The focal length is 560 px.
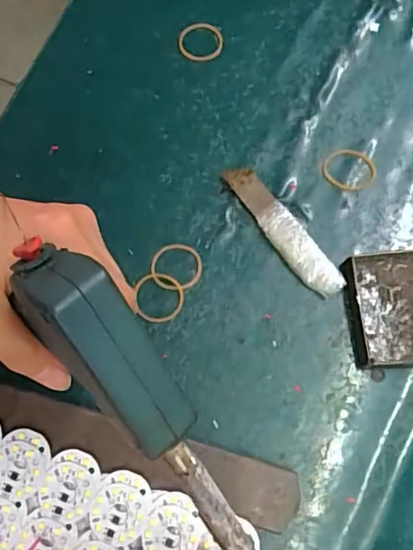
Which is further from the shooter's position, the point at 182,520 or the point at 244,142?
the point at 244,142

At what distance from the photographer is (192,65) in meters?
0.40

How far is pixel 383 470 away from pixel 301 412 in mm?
55

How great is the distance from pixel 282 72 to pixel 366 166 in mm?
91

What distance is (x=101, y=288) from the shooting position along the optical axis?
0.20m

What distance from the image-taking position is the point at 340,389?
0.35 meters

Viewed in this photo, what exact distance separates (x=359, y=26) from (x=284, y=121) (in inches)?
3.74

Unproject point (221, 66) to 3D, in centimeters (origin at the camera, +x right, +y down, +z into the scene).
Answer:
(1.1, -14.9, 39.9)

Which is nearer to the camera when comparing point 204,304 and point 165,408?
point 165,408

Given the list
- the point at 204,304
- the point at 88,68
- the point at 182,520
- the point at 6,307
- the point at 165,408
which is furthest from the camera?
the point at 88,68

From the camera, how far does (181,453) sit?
23.7cm

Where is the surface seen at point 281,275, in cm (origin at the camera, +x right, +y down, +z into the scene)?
(4.8, 0.0, 36.4)

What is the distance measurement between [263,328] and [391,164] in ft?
0.47

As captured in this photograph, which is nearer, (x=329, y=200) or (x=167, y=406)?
(x=167, y=406)

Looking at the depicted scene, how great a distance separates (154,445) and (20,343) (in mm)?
79

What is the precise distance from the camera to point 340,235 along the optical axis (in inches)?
14.52

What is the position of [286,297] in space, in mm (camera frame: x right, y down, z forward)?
(51, 14, 359)

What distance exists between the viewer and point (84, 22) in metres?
0.42

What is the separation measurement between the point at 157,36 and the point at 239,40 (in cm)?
6.0

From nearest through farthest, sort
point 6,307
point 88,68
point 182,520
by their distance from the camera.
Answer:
point 6,307 < point 182,520 < point 88,68

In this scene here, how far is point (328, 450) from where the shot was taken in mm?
336

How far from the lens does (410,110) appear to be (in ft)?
1.29

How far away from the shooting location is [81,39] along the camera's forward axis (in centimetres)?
41.1
